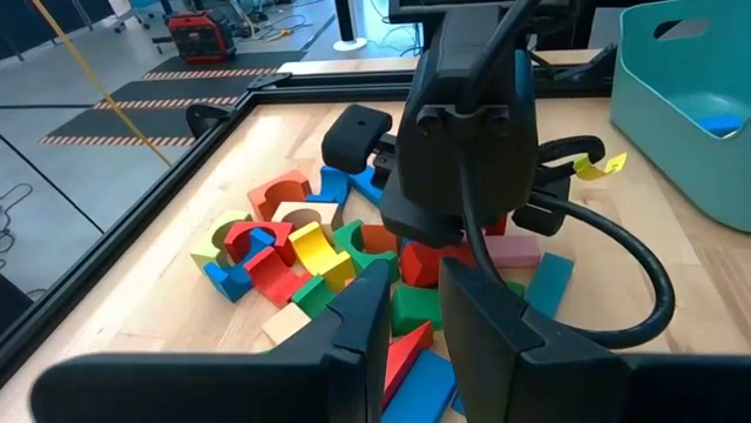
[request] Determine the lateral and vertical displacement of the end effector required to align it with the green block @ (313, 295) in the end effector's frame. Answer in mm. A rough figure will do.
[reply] 61 mm left and 105 mm down
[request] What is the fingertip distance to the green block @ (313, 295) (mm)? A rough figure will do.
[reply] around 202 mm
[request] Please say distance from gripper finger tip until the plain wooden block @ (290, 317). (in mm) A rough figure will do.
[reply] around 192 mm
